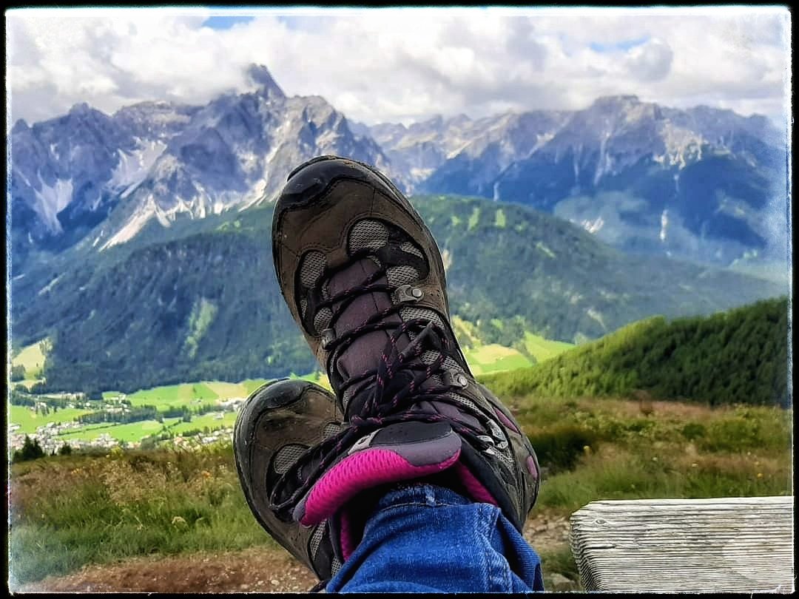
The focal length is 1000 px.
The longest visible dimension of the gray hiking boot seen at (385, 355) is 29.9 cm.
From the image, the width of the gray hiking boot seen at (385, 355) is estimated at 9.2 cm.
